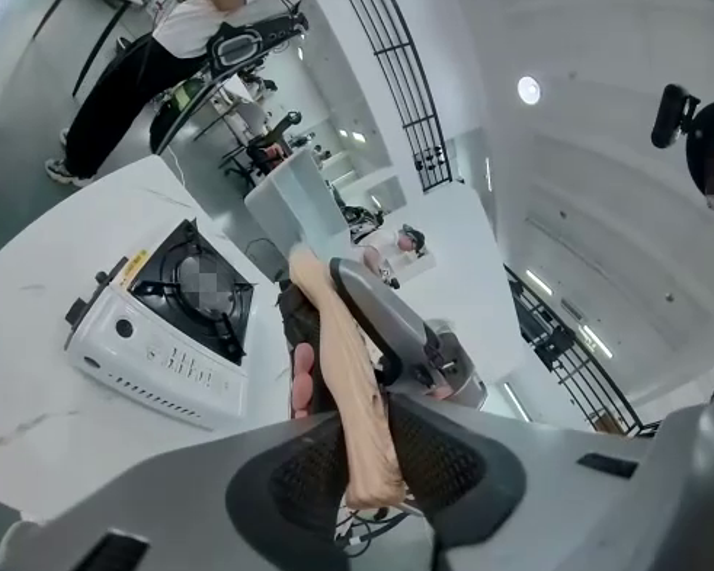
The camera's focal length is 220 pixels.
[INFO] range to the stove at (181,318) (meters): 0.30
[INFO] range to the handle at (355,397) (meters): 0.10
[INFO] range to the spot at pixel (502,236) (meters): 5.65
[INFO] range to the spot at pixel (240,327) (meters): 0.42
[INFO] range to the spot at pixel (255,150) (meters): 2.50
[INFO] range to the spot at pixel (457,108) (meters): 3.70
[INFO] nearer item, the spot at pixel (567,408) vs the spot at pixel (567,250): spot at pixel (567,408)
